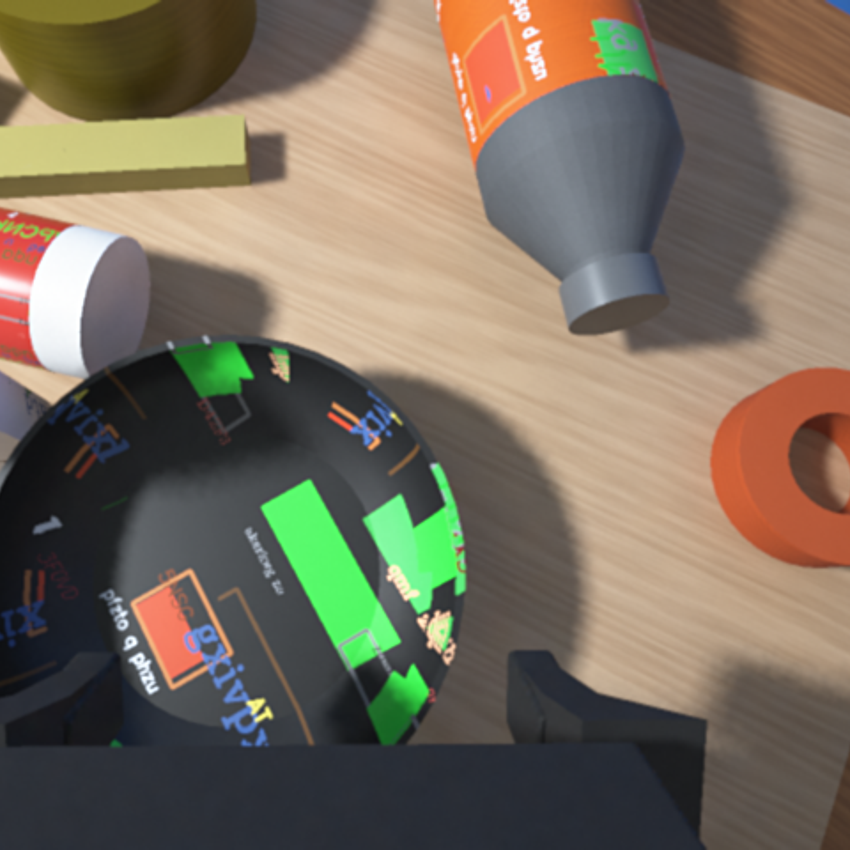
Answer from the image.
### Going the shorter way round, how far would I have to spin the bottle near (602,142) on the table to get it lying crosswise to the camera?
79°

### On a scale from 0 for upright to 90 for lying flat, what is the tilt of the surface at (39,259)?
85°

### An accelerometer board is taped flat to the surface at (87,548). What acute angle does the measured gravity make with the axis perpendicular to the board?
34°

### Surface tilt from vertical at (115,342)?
0°

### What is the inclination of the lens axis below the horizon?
75°

